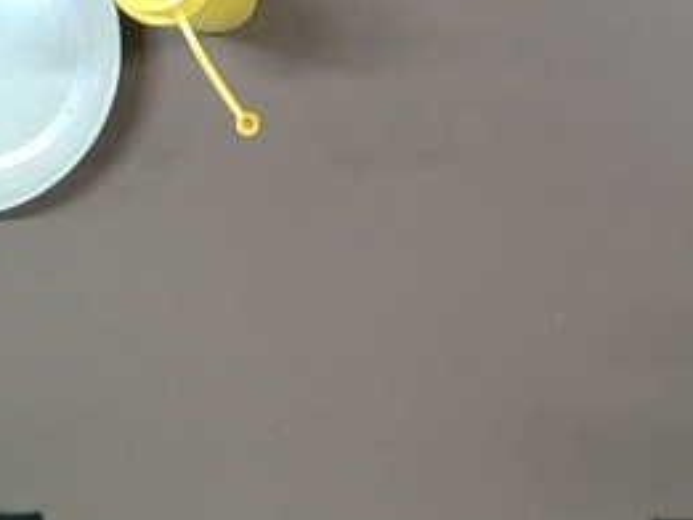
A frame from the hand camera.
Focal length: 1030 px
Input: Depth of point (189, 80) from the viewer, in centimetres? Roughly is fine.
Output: About 59 cm.
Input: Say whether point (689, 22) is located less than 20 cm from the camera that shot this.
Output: no
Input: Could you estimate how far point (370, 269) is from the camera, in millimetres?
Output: Close to 609 mm.
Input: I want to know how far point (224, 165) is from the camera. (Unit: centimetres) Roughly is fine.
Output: It's about 60 cm away.
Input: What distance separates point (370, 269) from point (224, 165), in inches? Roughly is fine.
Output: Roughly 4 in in a straight line.
